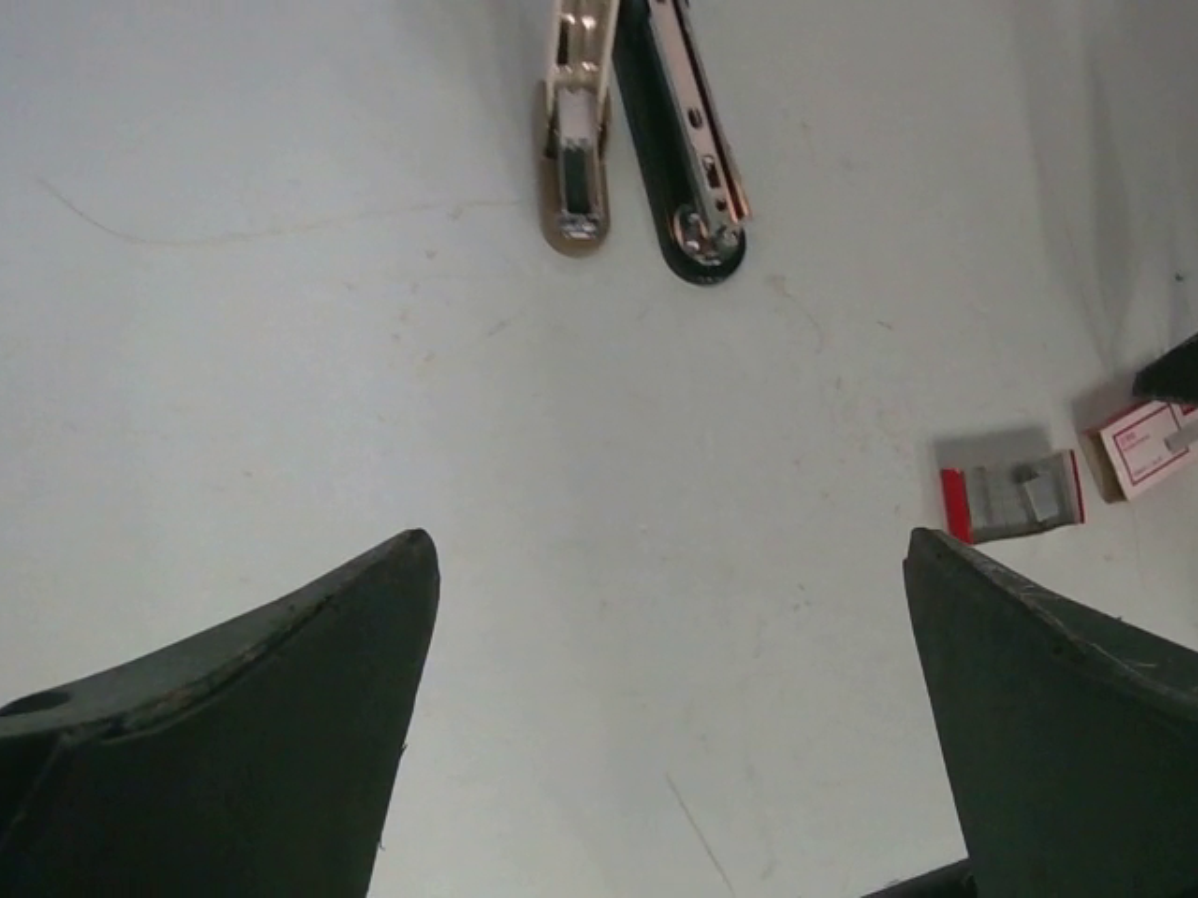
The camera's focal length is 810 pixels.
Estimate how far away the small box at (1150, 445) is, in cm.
42.6
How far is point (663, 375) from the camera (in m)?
0.335
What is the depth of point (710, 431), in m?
0.339
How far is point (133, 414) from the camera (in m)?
0.275
